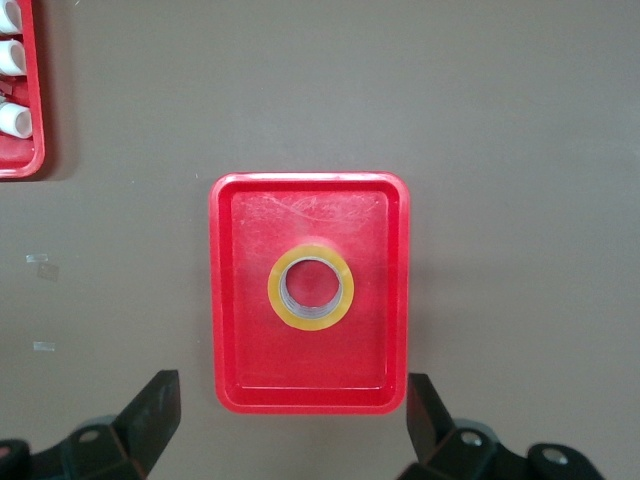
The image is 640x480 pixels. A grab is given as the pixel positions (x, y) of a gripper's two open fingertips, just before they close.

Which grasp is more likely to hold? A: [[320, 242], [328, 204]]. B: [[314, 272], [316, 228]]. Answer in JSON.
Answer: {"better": "B", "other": "finger_hits_object"}

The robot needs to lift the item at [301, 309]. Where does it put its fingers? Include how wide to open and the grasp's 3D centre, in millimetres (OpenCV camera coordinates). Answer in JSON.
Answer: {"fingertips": [[264, 272], [294, 279]], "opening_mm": 42, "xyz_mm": [-58, 47, 527]}

